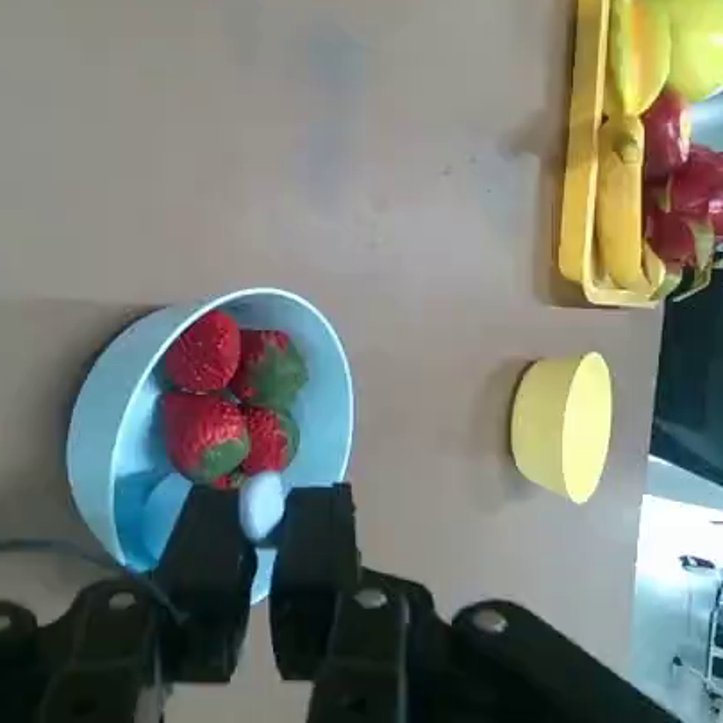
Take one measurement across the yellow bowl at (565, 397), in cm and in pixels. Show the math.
Physical size ≈ 10.3 cm
Opposite edges: (561, 357), (561, 495)
Size in the image = 495 - 357 = 138 px
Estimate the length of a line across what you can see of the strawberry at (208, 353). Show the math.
Physical size ≈ 3.1 cm
Opposite edges: (177, 386), (236, 326)
Size in the image = √((236 - 177)² + (386 - 326)²) = 84 px
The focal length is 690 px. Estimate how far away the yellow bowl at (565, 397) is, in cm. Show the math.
Depth = focal length · physical size / size in the image = 690 · 10.3 / 138 = 51.5 cm
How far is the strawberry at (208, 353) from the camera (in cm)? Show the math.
Depth = focal length · physical size / size in the image = 690 · 3.1 / 84 = 25.5 cm
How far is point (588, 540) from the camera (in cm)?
71.4
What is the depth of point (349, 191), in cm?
36.0
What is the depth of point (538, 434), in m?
0.513
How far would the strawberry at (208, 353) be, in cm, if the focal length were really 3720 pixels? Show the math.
Depth = focal length · physical size / size in the image = 3720 · 3.1 / 84 = 137.3 cm
